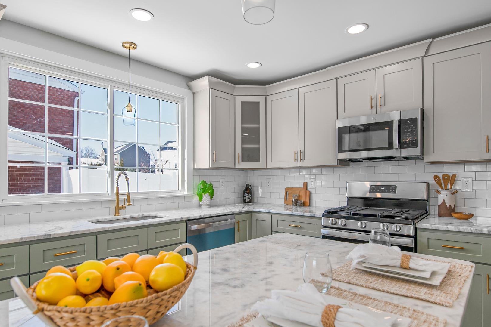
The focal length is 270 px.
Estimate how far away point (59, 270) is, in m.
0.580
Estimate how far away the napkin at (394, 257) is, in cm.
100.7
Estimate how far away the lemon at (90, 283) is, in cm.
62.2
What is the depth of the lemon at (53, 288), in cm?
56.0
